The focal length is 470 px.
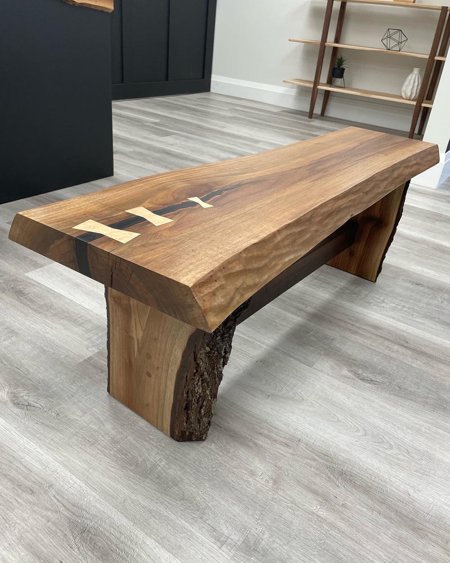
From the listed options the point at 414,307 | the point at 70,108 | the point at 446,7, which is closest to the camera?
the point at 414,307

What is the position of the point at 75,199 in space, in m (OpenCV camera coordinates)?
(-0.30, -0.16, 0.94)

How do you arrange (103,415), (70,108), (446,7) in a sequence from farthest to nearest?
(446,7) > (70,108) > (103,415)

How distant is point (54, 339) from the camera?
129cm

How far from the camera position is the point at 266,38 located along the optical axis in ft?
15.5

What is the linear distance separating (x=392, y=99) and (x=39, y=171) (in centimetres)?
297

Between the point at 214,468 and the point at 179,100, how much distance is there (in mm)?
4268

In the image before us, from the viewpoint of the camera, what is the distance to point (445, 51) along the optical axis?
149 inches

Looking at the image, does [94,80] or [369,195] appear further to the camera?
[94,80]

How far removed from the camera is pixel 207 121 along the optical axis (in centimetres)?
388

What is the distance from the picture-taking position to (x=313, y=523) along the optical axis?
87cm

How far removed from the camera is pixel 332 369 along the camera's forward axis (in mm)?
1273

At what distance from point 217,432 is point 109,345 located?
31 cm

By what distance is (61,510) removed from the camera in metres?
0.86

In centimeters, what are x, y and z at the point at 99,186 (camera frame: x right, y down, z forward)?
(-62, -47, 232)

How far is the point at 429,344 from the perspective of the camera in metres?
1.42

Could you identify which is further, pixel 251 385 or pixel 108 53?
pixel 108 53

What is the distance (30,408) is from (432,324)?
48.1 inches

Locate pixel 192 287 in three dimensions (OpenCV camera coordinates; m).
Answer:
(-0.05, 0.01, 0.66)

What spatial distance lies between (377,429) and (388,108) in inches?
151

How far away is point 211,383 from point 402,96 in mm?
3827

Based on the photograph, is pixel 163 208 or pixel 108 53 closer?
pixel 163 208

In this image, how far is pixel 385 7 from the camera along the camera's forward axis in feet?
13.0
